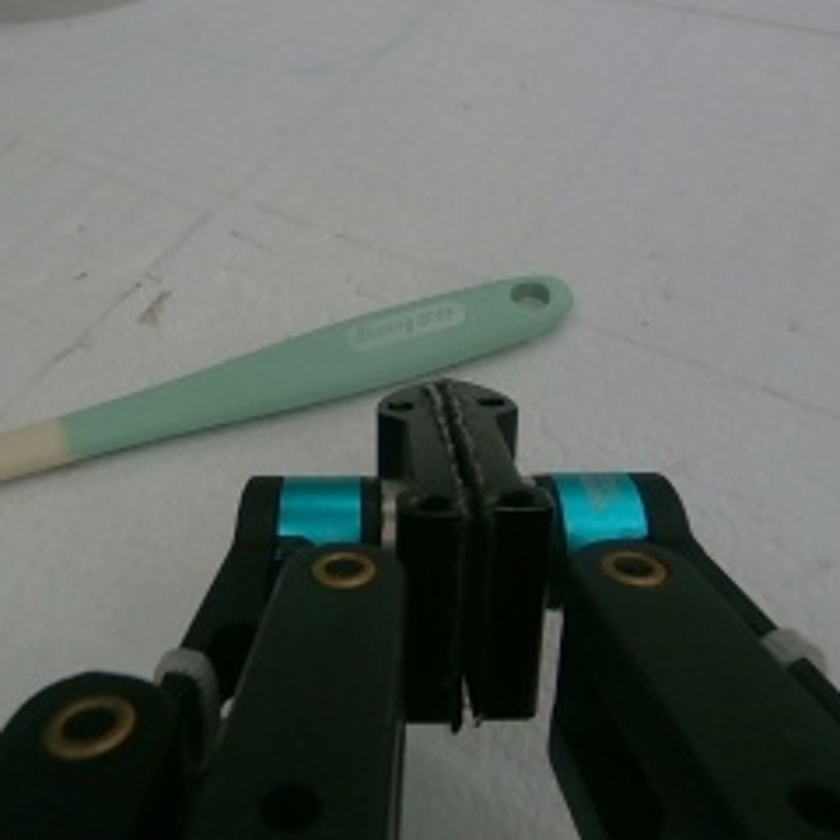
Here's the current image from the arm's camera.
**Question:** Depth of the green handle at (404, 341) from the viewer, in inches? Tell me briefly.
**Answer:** The range from the camera to the green handle at (404, 341) is 5.9 in.

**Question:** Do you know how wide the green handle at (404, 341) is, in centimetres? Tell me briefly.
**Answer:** In reality, the green handle at (404, 341) is 1.3 cm wide.

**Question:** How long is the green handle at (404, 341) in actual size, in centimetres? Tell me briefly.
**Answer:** The longest measurement of the green handle at (404, 341) is around 10.5 cm.

